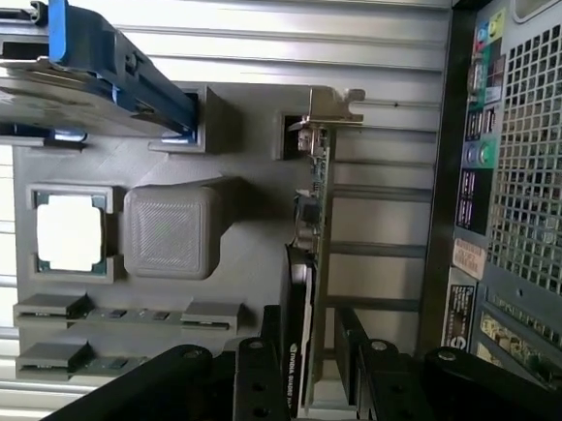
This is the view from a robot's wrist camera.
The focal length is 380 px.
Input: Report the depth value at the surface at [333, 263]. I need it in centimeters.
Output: 26.8
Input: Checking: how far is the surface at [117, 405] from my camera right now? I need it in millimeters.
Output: 78
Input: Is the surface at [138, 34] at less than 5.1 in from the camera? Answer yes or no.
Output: No.
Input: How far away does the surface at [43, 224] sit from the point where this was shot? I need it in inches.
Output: 9.6
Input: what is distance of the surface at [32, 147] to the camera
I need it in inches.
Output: 10.0
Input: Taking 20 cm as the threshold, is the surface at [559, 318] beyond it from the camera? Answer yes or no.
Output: No.
